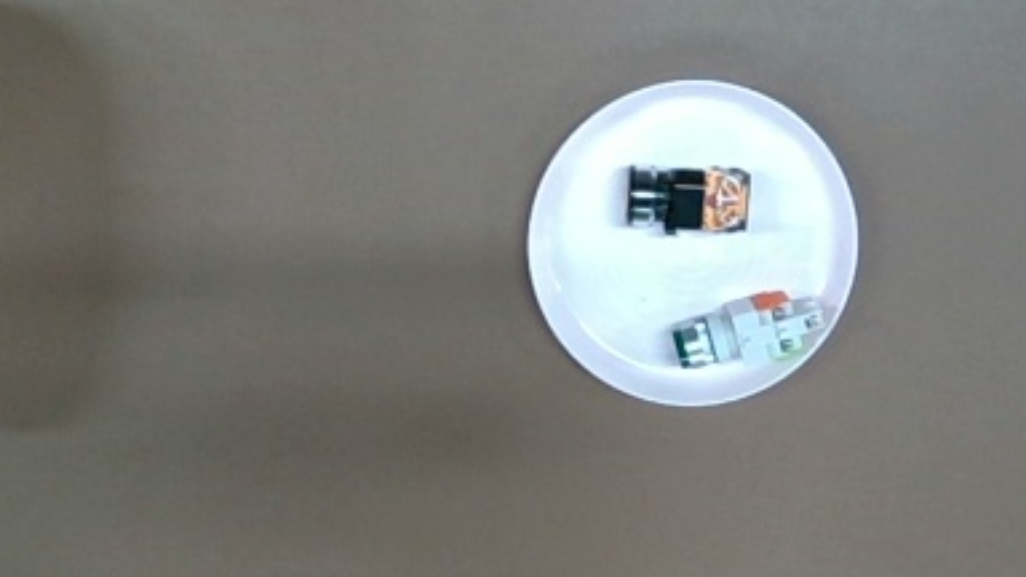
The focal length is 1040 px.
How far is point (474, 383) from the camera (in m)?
0.621
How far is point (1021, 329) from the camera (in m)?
0.600
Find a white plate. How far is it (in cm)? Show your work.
Location: (613, 281)
Edges: (530, 243), (856, 243)
Apparent span = 856 - 530 = 326 px
True span ≈ 18.4 cm
Depth = focal length · true span / apparent span = 1040 · 18.4 / 326 = 58.7 cm
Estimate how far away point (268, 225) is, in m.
0.609
